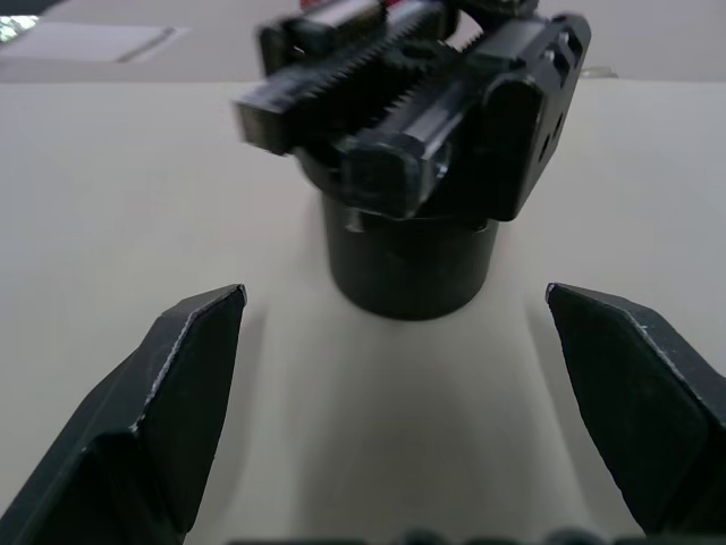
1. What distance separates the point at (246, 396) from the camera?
approx. 10.4 centimetres
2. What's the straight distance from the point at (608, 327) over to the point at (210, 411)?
approx. 7.0 centimetres
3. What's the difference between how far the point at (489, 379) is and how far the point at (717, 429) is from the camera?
approx. 5.0 centimetres
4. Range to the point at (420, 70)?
approx. 7.2 centimetres
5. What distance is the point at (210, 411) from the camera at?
approx. 7.6 centimetres
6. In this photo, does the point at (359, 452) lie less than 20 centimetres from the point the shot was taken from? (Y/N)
Y
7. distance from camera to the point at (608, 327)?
approx. 7.6 centimetres
